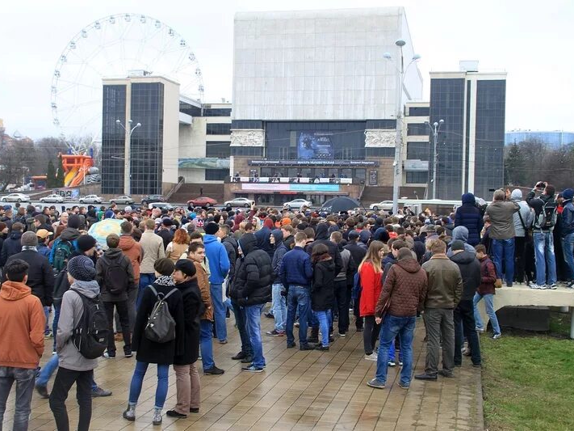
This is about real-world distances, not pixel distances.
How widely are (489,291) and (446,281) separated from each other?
284cm

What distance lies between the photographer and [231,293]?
30.5 feet

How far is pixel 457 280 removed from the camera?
9140 mm

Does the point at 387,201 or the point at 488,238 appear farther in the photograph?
the point at 387,201

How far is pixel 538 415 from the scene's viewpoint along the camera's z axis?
830 cm

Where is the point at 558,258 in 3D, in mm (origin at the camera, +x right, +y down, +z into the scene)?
(5588, 882, 13274)

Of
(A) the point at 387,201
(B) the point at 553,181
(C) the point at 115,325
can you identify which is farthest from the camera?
(B) the point at 553,181

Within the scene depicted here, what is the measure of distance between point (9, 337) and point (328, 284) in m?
5.56

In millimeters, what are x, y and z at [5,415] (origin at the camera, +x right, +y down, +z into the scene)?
(-3147, 2228, 7241)

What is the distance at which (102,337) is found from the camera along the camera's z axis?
6384 mm

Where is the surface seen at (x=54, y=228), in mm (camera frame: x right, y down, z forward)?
(-5146, 286, 14340)

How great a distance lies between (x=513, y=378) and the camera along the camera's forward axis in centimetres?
1007

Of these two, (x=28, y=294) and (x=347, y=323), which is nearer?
(x=28, y=294)

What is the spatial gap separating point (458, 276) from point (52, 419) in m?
5.55

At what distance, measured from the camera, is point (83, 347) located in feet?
20.5

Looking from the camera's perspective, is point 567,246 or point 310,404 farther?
point 567,246

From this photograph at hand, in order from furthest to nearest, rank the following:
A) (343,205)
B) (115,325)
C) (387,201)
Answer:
1. (387,201)
2. (343,205)
3. (115,325)

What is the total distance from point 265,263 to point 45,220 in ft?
26.9

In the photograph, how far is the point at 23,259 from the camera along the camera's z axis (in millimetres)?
8783

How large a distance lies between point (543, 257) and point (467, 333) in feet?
10.7

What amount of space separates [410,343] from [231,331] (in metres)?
4.24

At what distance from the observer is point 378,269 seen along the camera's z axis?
997 centimetres

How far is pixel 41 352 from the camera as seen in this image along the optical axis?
20.3 feet
